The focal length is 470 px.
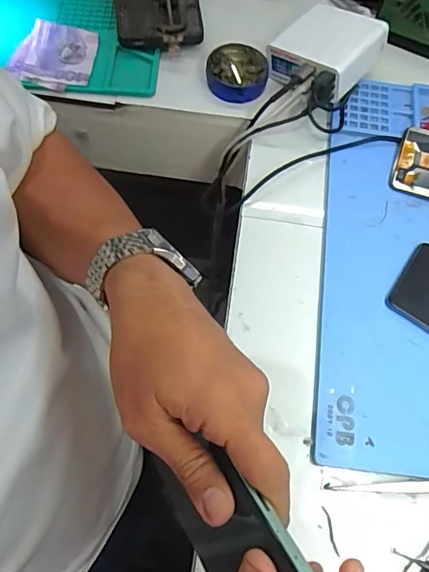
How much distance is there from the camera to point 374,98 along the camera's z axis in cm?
45.9

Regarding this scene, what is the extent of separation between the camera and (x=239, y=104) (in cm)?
46.5

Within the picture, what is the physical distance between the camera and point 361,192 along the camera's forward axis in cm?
41.8

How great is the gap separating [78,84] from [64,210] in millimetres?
192

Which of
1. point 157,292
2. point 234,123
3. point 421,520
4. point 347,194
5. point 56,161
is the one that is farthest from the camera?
point 234,123

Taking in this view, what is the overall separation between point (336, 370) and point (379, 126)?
0.245 metres

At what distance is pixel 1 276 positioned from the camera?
0.278 metres

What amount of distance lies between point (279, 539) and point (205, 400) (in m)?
0.070

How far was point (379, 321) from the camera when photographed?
377 mm

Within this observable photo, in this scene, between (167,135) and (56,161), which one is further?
(167,135)

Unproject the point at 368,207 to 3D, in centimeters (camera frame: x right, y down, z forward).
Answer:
(14.0, -7.0, 41.4)

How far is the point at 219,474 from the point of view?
9.41 inches

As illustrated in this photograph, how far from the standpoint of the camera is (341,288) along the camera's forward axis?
384 millimetres

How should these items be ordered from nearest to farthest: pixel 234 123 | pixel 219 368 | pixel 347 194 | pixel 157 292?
pixel 219 368 < pixel 157 292 < pixel 347 194 < pixel 234 123

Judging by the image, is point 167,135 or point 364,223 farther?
point 167,135

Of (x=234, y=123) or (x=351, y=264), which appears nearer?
(x=351, y=264)

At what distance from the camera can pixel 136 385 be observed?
244mm

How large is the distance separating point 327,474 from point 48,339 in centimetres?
22.3

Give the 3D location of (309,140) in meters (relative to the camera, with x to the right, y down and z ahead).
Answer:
(0.094, -0.142, 0.453)

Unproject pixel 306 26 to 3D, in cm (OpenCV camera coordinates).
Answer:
(9.4, -26.3, 47.2)

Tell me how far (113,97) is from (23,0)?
7.15 inches

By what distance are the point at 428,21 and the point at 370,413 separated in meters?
0.392

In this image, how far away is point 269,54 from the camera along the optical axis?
0.455m
